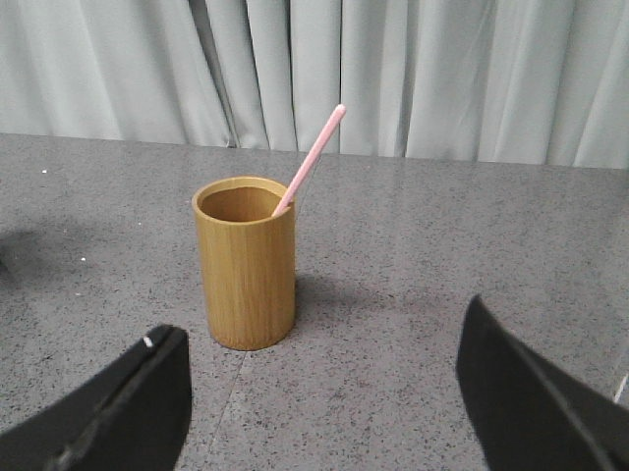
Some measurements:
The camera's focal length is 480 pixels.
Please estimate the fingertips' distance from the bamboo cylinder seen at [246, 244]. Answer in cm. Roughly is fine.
Something like 25 cm.

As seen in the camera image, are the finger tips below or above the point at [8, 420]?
The finger tips appear above the point at [8, 420] in the camera image.

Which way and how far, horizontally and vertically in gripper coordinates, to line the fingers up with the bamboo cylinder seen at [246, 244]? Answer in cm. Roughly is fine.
Move 5 cm left and 7 cm down.

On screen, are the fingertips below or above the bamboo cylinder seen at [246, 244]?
The fingertips appear below the bamboo cylinder seen at [246, 244] in the photo.

